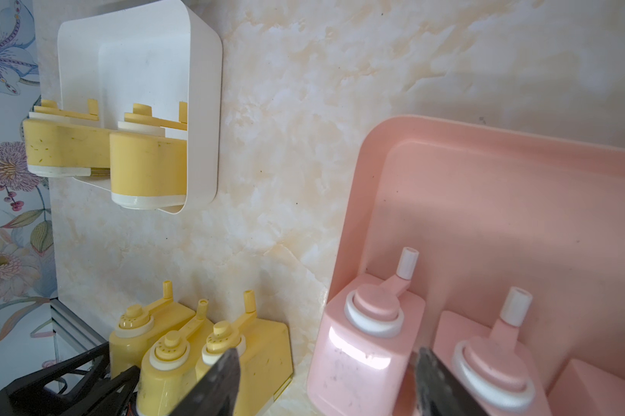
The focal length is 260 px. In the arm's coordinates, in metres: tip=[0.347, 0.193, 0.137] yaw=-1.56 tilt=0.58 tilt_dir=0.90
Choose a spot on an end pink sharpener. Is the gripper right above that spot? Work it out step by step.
End pink sharpener: pixel (372, 316)
Going straight down, the gripper lands at: (373, 306)
Gap right in the picture ~ 0.000 m
Gap up in the picture ~ -0.004 m
Picture right, in the arm's axes = (cos(yaw), sin(yaw)) = (cos(-1.56), sin(-1.56)) = (0.011, -1.000)
Picture up, in the arm's axes = (-sin(yaw), cos(yaw)) = (1.000, 0.011)
Move = gap right * picture right + gap up * picture up = 0.000 * (0.011, -1.000) + (-0.004) * (1.000, 0.011) = (-0.004, 0.000) m
New position = tip + move = (0.347, 0.193) + (-0.004, 0.000) = (0.343, 0.193) m
Distance to move = sqrt((-0.004)**2 + 0.000**2) = 0.004 m
Lined up (within 0.02 m)? 0.004 < 0.02, so yes
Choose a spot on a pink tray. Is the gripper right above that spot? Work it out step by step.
Pink tray: pixel (569, 221)
Going straight down, the gripper lands at: (373, 306)
Gap right in the picture ~ 0.098 m
Gap up in the picture ~ 0.045 m
Picture right, in the arm's axes = (cos(yaw), sin(yaw)) = (cos(-1.56), sin(-1.56)) = (0.011, -1.000)
Picture up, in the arm's axes = (-sin(yaw), cos(yaw)) = (1.000, 0.011)
Move = gap right * picture right + gap up * picture up = 0.098 * (0.011, -1.000) + 0.045 * (1.000, 0.011) = (0.046, -0.098) m
New position = tip + move = (0.347, 0.193) + (0.046, -0.098) = (0.393, 0.095) m
Distance to move = sqrt(0.046**2 + (-0.098)**2) = 0.108 m
Lined up (within 0.02 m)? 0.108 >= 0.02, so no
